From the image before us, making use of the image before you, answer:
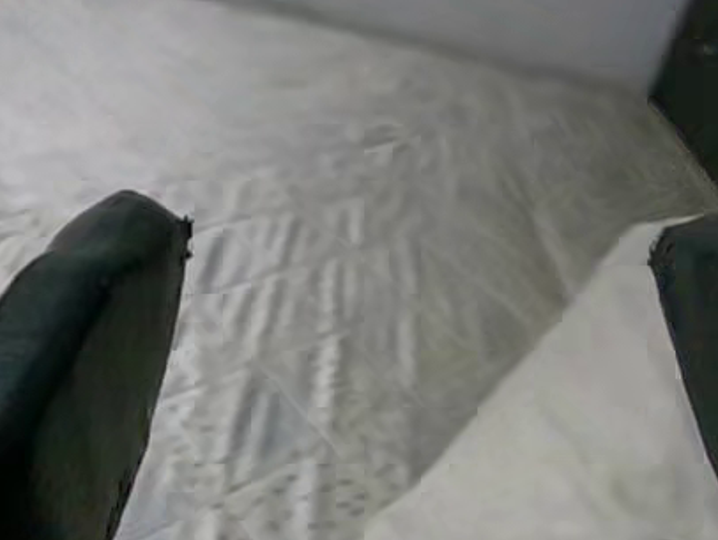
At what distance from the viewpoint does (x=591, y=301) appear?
61.9 centimetres

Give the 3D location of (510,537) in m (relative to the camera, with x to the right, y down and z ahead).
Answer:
(0.090, 0.157, 0.438)

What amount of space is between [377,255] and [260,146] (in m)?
0.245

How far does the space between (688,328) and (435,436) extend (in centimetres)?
53.0

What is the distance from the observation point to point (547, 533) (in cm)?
42.7

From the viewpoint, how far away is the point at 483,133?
109.1cm

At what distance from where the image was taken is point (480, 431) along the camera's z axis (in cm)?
51.8

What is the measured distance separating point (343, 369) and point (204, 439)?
0.143 m

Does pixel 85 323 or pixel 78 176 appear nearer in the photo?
pixel 85 323

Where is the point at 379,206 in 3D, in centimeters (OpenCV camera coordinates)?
(2.5, -7.8, 86.7)

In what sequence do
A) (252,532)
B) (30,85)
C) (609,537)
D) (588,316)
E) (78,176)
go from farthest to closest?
(30,85) > (78,176) > (588,316) > (252,532) > (609,537)

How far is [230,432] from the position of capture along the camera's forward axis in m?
0.566

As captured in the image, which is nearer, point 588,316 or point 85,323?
point 85,323

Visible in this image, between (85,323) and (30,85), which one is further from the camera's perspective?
(30,85)

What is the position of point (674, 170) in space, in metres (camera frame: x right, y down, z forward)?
(0.508, -0.159, 1.130)

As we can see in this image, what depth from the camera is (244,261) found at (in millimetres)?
731

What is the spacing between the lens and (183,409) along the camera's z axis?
1.877 ft

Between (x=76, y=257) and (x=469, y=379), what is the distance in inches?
24.29

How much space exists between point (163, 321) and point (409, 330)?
0.618m

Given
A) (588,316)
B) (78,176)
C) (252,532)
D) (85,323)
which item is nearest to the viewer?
(85,323)

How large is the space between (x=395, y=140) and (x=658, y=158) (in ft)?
1.522

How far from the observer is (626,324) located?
55.4 centimetres

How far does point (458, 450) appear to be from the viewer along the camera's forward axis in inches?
20.11
